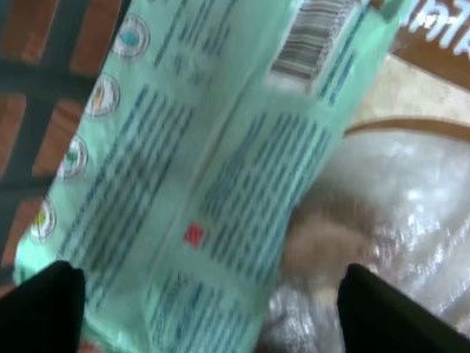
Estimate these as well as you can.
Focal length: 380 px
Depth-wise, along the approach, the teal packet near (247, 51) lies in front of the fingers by 34mm.
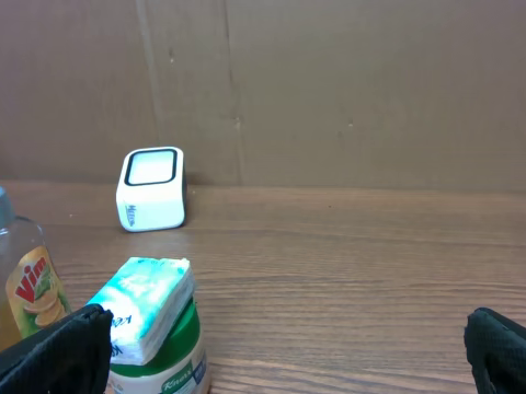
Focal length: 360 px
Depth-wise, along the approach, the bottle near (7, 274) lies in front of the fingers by 133mm.
